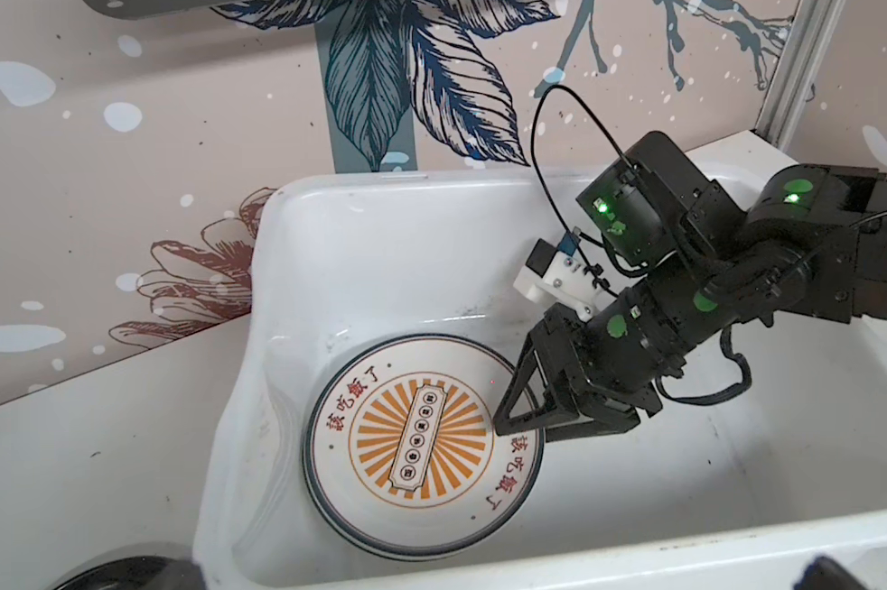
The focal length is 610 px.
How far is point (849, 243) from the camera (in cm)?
30.7
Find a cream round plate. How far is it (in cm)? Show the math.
Location: (415, 479)
Edge pixels: (376, 346), (461, 549)
Size in pixels = √((461 − 376)² + (549 − 346)²) = 220 px
Actual size ≈ 17.4 cm
Distance = focal length × actual size ÷ size in pixels = 610 × 17.4 ÷ 220 = 48.2 cm
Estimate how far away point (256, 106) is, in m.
0.504
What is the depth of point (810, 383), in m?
0.456
